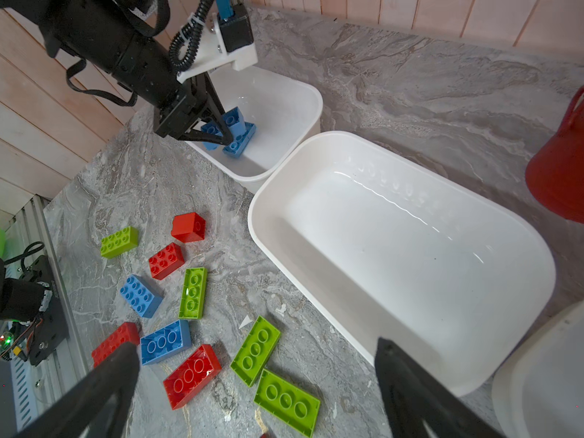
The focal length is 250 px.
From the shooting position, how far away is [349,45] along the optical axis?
458 millimetres

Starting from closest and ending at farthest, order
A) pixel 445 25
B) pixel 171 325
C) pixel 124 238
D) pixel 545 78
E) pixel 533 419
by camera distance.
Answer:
pixel 533 419, pixel 171 325, pixel 545 78, pixel 124 238, pixel 445 25

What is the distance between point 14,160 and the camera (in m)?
0.471

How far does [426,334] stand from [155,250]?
38.8cm

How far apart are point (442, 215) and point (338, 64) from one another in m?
0.308

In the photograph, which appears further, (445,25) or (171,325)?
(445,25)

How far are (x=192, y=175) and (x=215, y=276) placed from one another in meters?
0.194

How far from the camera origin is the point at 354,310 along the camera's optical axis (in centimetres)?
28.2

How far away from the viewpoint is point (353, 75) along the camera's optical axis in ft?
1.402

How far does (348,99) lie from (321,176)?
14.8cm

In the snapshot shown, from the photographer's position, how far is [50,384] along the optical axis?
334 mm

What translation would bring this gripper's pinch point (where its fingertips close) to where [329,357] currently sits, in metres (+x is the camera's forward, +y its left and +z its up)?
(0.178, -0.051, -0.089)

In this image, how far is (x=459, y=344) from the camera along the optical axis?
247mm

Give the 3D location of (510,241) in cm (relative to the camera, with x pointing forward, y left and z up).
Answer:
(23.9, -18.4, -1.8)

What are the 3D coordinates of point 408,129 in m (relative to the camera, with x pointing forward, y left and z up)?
(0.360, -0.156, 0.114)

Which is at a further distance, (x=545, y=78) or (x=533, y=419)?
(x=545, y=78)

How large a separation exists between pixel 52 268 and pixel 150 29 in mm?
483

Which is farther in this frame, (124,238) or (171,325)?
(124,238)

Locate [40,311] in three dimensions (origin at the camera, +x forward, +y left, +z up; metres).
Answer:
(0.375, 0.442, -0.153)

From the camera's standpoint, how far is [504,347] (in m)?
0.194

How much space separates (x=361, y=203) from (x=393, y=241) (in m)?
0.057

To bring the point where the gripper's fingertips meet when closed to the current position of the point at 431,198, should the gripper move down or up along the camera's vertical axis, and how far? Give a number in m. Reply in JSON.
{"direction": "up", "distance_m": 0.070}

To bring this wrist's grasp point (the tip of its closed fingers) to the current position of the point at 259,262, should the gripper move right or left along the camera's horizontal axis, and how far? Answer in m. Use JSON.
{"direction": "left", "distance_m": 0.034}

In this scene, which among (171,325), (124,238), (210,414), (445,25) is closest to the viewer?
(210,414)

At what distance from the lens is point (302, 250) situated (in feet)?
1.057

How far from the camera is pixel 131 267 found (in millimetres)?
388

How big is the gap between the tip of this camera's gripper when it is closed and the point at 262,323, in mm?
211
